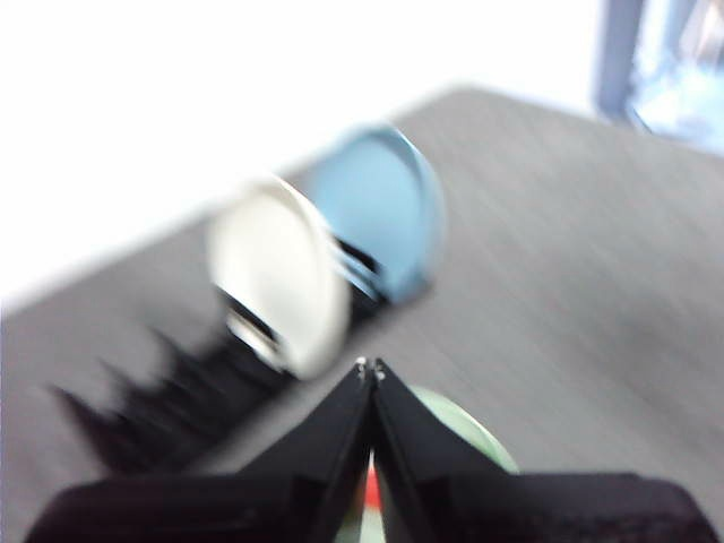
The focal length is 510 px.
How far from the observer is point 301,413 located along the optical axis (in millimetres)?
529

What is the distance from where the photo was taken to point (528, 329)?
1.899ft

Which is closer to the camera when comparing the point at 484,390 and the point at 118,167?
the point at 484,390

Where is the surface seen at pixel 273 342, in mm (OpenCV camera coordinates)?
(-99, 71, 522)

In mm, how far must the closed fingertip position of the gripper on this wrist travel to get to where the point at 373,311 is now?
467

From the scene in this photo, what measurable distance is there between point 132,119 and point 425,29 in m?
0.594

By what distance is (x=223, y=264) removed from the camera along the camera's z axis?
0.597 metres

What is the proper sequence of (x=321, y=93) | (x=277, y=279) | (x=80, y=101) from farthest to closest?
1. (x=321, y=93)
2. (x=80, y=101)
3. (x=277, y=279)

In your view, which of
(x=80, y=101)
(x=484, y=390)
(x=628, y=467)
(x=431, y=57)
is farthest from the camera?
(x=431, y=57)

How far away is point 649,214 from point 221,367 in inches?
23.61

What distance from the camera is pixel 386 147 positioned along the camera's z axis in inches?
23.58

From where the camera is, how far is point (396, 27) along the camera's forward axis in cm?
96.8

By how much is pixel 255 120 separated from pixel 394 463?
84.3 centimetres

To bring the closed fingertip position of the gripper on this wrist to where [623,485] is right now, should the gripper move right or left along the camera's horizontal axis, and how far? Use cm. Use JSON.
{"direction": "right", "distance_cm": 2.8}

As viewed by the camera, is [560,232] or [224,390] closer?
[224,390]

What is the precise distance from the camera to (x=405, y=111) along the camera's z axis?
3.433 ft

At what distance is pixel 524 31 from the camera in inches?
48.39

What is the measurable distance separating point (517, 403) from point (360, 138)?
347mm

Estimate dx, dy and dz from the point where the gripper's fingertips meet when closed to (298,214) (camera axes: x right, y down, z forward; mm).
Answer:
(-73, -86, 387)

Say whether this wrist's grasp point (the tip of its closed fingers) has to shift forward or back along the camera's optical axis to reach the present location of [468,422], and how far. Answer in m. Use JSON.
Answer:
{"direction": "forward", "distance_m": 0.364}

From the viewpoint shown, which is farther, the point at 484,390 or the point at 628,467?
the point at 484,390

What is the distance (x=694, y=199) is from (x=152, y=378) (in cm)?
75.0

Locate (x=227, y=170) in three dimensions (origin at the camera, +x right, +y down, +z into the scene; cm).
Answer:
(-24.0, -17.2, 86.7)

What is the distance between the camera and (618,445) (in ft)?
1.527

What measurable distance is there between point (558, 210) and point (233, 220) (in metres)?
0.456

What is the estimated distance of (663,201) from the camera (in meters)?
0.733

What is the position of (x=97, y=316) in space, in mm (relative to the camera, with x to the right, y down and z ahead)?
(-359, 58, 680)
